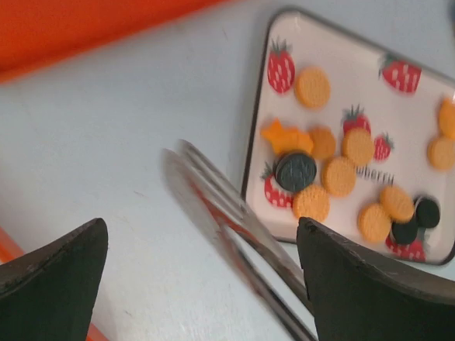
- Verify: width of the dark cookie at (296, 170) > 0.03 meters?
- Yes.
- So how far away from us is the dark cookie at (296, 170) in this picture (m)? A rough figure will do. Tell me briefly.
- The depth of the dark cookie at (296, 170) is 0.36 meters.
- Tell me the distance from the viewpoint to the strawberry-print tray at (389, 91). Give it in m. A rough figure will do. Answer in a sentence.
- The camera's distance to the strawberry-print tray at (389, 91) comes out to 0.45 meters.
